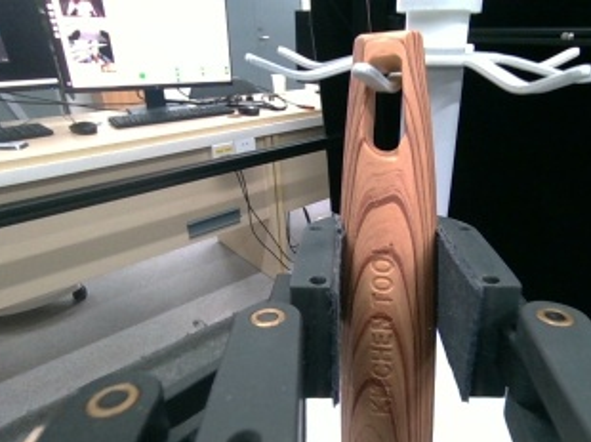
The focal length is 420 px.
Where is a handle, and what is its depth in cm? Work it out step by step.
Location: (389, 185)
Edges: (346, 244), (433, 244)
Size in pixels = 433 − 346 = 87 px
Real size ≈ 2.1 cm
Depth = focal length × real size ÷ size in pixels = 420 × 2.1 ÷ 87 = 10.1 cm
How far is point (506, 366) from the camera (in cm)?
7.7
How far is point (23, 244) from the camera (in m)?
1.24
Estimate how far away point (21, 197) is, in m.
1.16
